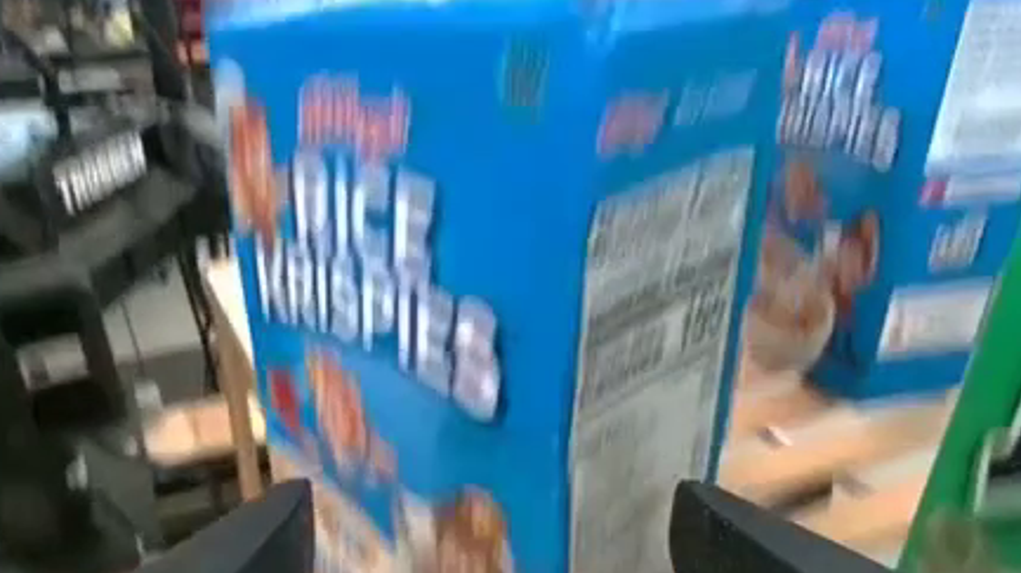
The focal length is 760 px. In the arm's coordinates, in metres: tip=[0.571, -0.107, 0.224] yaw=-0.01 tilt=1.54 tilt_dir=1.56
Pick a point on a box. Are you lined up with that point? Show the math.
Box: pixel (503, 130)
Where the gripper would land if lowered straight down: (501, 514)
Offset right in the image ≈ 0.000 m
Offset up in the image ≈ -0.003 m
Image right, in the arm's axes = (cos(yaw), sin(yaw)) = (cos(-0.01), sin(-0.01)) = (1.000, -0.010)
Image up, in the arm's axes = (-sin(yaw), cos(yaw)) = (0.010, 1.000)
Move = offset right * image right + offset up * image up = 0.000 * (1.000, -0.010) + (-0.003) * (0.010, 1.000) = (0.000, -0.003) m
Target = tip + move = (0.571, -0.107) + (0.000, -0.003) = (0.571, -0.110) m
Distance to move = sqrt(0.000^2 + (-0.003)^2) = 0.003 m
Lined up (within 0.02 m)? 0.003 < 0.02, so yes
